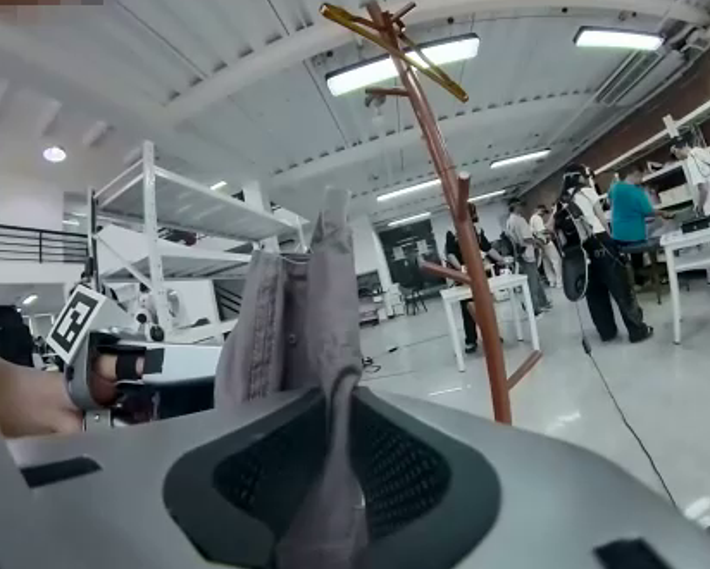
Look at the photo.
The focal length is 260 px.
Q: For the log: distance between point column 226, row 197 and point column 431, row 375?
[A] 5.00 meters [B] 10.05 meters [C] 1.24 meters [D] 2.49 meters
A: D
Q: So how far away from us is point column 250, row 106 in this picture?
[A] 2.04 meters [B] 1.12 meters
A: A
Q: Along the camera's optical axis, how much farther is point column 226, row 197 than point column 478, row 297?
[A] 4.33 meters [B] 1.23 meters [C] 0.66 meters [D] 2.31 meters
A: B
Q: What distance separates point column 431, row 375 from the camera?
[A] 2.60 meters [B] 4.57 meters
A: A
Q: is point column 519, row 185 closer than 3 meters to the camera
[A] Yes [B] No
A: B
